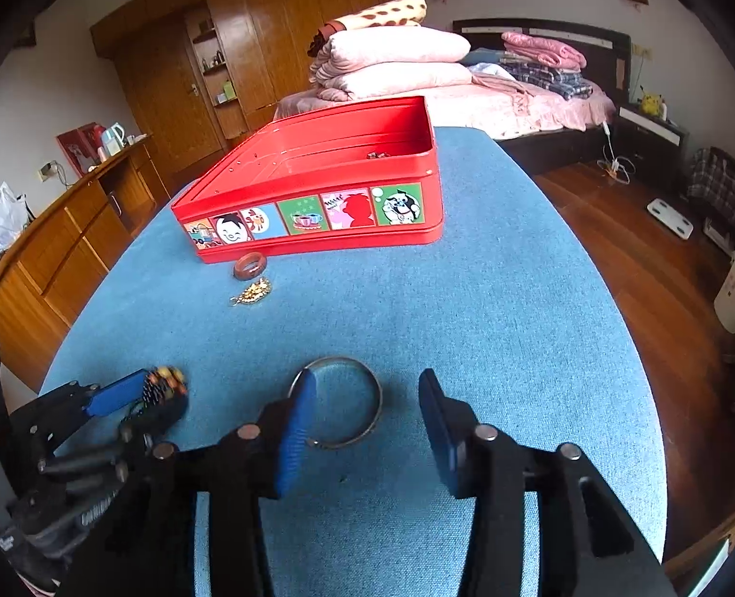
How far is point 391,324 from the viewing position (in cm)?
16.4

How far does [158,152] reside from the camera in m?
1.805

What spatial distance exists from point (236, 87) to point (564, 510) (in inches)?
141.16

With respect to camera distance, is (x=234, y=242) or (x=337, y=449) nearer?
(x=337, y=449)

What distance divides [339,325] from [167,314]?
164 mm

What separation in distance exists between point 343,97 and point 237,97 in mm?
2409

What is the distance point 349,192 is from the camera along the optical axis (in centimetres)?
18.2

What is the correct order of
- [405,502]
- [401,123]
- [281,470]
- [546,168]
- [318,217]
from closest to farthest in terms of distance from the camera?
[281,470], [405,502], [318,217], [401,123], [546,168]

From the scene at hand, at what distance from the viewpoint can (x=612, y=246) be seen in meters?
0.837

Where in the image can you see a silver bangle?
(361, 423)

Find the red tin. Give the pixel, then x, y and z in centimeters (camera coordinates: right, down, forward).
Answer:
(317,216), at (-3.5, -5.8, 20.0)

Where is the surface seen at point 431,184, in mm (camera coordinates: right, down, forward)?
(41, -72, 174)

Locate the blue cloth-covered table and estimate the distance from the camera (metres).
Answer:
[462,327], 0.153 metres

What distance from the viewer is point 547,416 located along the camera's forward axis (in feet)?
0.362

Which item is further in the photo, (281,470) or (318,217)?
(318,217)

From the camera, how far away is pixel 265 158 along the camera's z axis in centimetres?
35.7

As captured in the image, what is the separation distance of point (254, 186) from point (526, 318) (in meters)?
0.194

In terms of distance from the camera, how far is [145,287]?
256mm

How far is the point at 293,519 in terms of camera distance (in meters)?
0.100

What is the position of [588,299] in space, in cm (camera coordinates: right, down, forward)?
(13.8, 0.0, 14.7)
